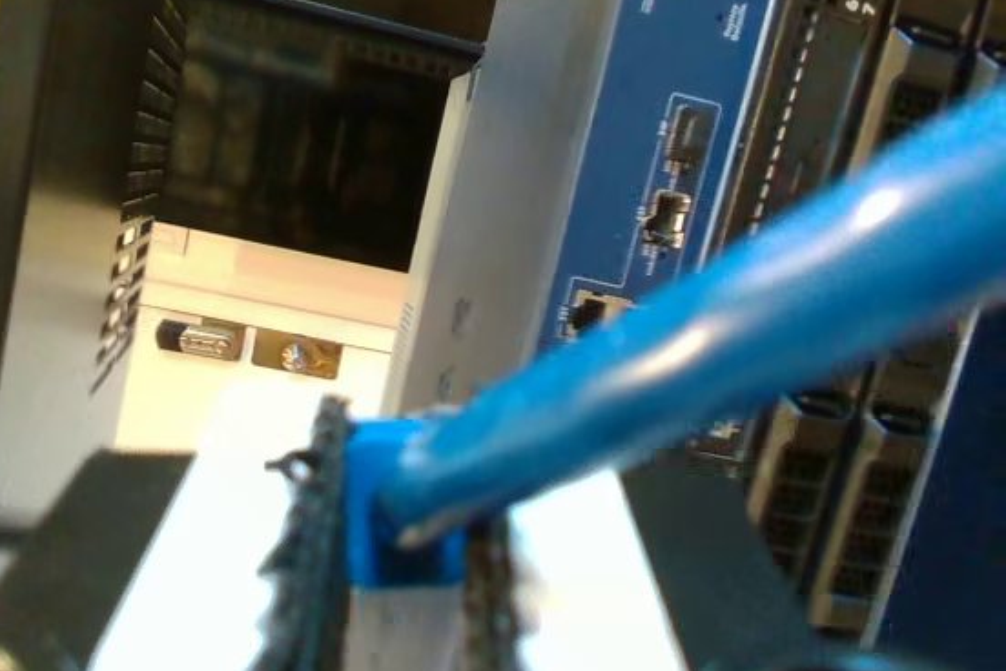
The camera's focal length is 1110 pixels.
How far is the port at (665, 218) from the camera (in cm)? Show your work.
Actual span ≈ 1.7 cm
Edges: (660, 246), (672, 190)
Apparent span = √((672 - 660)² + (246 - 190)²) = 57 px
Depth = focal length · actual span / apparent span = 1110 · 1.7 / 57 = 33.1 cm
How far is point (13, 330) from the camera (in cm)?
32.2
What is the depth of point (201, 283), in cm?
250.4
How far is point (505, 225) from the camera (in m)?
0.401
